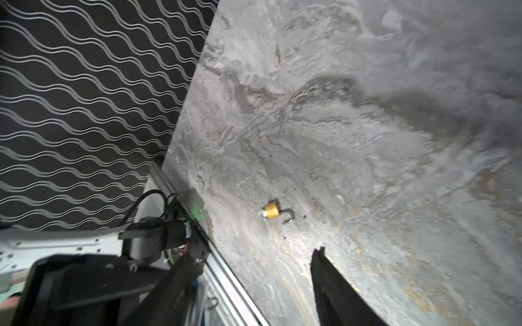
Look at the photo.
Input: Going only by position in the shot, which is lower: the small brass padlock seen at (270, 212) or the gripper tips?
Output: the gripper tips
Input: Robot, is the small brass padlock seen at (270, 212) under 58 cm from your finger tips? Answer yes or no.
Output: yes
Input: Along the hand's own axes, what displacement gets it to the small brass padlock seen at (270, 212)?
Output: right: 3.7 cm, down: 14.2 cm and forward: 19.1 cm
